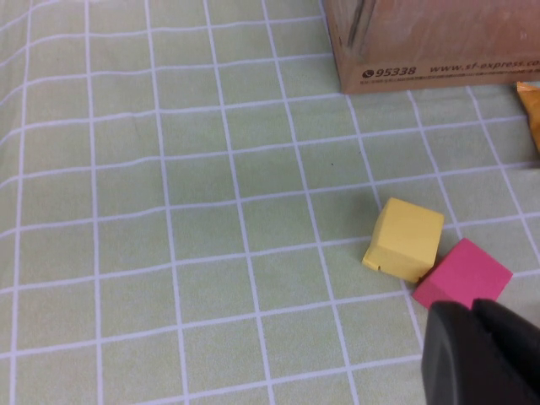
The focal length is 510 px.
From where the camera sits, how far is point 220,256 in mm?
347

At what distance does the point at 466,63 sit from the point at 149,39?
254mm

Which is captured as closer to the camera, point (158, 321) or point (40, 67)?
point (158, 321)

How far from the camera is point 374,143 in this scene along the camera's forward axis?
39.4 cm

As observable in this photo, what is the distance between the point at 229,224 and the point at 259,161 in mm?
56

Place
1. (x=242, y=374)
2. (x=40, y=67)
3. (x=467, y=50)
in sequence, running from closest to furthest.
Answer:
(x=242, y=374) → (x=467, y=50) → (x=40, y=67)

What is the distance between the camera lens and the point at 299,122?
399mm

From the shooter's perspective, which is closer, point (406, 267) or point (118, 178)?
point (406, 267)

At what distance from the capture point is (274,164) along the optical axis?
0.38 m

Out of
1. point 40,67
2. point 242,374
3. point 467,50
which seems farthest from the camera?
point 40,67

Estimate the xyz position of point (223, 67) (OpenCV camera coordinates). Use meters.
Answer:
(-0.036, -0.118, 0.420)

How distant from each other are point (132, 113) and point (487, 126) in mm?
278

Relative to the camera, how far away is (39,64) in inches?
16.21

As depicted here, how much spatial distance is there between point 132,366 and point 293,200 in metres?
0.15

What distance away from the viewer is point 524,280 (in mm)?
350

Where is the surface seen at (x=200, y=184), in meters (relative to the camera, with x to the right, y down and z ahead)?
(-0.049, -0.019, 0.370)

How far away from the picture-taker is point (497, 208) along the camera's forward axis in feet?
1.23

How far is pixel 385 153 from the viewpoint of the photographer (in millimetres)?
390

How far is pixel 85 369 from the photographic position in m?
0.31

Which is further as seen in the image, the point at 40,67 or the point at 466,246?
the point at 40,67

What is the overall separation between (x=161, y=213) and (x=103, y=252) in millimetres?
47

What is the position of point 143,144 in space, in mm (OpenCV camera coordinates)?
(-93, -49, 383)

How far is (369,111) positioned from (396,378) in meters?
0.20
